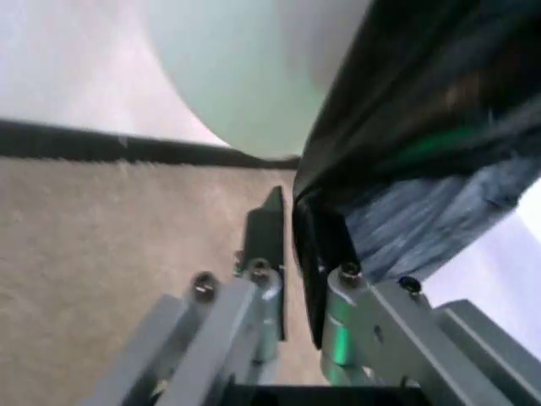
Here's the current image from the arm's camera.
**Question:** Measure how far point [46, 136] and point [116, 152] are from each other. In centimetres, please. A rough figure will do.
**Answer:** Estimated: 11 cm.

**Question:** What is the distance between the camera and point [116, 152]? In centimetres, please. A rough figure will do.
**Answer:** It's about 52 cm away.

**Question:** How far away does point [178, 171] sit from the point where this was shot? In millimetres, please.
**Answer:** Estimated at 628 mm.

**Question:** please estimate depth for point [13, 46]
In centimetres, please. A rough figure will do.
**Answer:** Maybe 34 cm.

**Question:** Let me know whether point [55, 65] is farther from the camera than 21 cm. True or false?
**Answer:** True

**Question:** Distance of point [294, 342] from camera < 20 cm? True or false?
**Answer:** False

